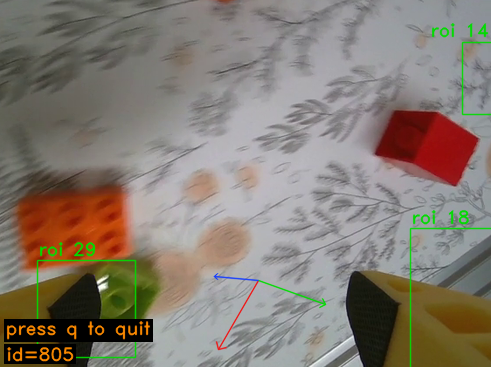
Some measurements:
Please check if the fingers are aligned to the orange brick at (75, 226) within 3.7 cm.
No.
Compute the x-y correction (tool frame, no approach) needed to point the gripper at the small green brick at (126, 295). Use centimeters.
Left: 4.7 cm / down: 5.9 cm.
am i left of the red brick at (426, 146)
Yes.
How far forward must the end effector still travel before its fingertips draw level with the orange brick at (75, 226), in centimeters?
5.5 cm.
